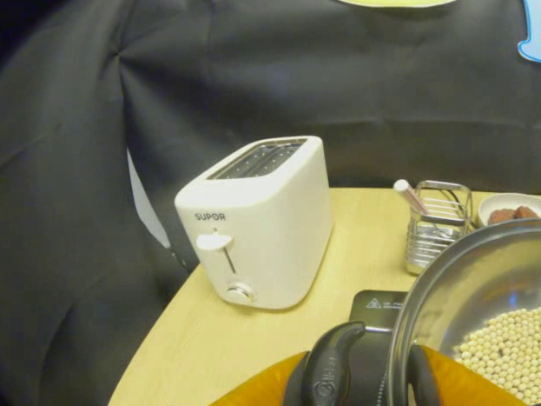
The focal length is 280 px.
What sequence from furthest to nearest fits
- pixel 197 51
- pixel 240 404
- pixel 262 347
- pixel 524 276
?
pixel 197 51 > pixel 262 347 > pixel 524 276 > pixel 240 404

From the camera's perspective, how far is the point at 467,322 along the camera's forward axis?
0.156m

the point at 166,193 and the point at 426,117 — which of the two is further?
the point at 166,193

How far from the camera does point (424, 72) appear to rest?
1.384ft

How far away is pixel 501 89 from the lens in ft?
1.207

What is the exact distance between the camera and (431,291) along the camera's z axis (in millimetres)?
143

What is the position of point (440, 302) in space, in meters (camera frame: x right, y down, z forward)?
(0.115, 0.079, 0.154)

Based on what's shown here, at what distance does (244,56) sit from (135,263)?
61.2 centimetres

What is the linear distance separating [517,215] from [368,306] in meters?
0.359

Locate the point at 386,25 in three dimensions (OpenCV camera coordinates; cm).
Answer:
(17.9, -39.6, 39.9)

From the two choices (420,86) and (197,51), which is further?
(197,51)

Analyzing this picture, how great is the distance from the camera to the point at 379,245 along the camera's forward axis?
389 mm

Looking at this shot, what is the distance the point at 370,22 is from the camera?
0.405 metres

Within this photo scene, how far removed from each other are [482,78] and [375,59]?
0.715 feet

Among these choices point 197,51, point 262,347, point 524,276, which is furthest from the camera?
point 197,51

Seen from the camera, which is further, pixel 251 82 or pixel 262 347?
pixel 251 82

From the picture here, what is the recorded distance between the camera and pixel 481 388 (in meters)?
0.061

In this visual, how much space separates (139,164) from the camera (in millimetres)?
701

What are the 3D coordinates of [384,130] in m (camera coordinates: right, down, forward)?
(0.216, -0.169, 0.504)

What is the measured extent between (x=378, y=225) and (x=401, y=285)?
15.1 cm

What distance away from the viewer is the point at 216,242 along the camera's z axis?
0.275m

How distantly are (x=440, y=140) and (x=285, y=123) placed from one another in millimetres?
320
